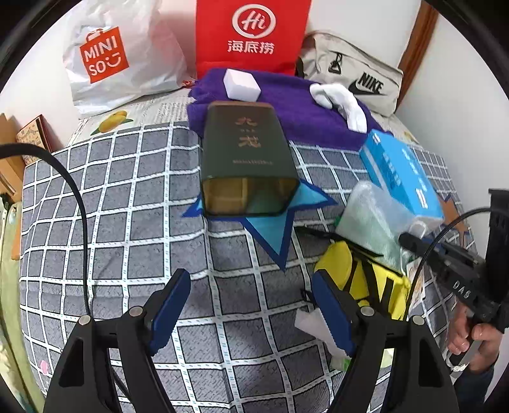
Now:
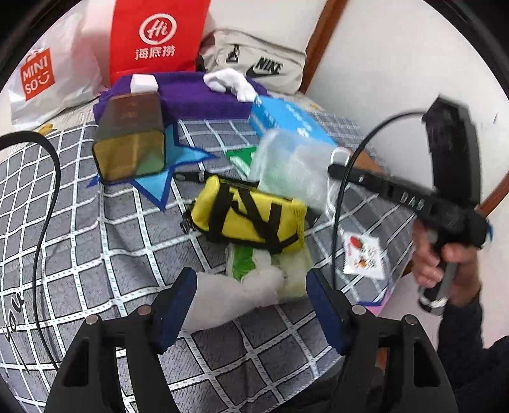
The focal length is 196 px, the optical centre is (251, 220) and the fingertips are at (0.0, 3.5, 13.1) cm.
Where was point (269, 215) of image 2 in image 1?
[383, 290]
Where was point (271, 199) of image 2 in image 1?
[386, 273]
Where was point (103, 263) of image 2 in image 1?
[213, 326]
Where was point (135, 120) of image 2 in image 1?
[260, 153]
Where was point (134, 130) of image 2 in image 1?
[264, 170]
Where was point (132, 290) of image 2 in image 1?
[246, 357]
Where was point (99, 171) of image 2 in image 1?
[201, 201]
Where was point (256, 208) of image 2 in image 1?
[376, 284]
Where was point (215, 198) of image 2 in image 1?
[347, 274]
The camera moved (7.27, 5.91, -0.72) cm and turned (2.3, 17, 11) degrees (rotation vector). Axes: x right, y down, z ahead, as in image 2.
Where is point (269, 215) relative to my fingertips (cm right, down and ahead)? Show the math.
Same point in image 1: (383, 290)
Lens distortion: too large to triangulate
Depth ~ 18.1 cm
Right of the camera = (x - centre x) * depth / focal length = (269 - 251) * 18.1 / 196 = 1.7 cm
Down from the camera = (y - centre y) * depth / focal length = (215 - 220) * 18.1 / 196 = -0.5 cm
From the fingertips = (right, down, depth) - fingertips = (1.7, -0.5, 18.1) - (0.0, 3.5, 13.1) = (1.7, -4.0, 5.0) cm
If I closed now, would that point be between the fingertips? no
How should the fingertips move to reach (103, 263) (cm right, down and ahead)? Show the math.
Same point in image 1: (213, 326)
Lens distortion: large, but it mostly cancels out here
Corrected for the turn = (213, 326) rotated by (-2.3, -17, -11) degrees = (171, 359)
Disparity in y = 359 - 263 = 96 px
Pixels from centre = 359 - 220 = 139 px
Depth = (focal length * move down - pixels from centre * move ahead) / disparity = (196 * 5.91 - 139 * (-0.72)) / 96 = (1158.36 - (-100.08)) / 96 = 1258.44 / 96 = 13.1 cm
Right of the camera ~ -12.8 cm
Down from the camera ~ 3.7 cm
From the fingertips = (right, down, depth) - fingertips = (-12.8, 3.7, 13.1) - (0.0, 3.5, 13.1) = (-12.8, 0.2, 0.0) cm
If I closed now, would that point be between the fingertips? no
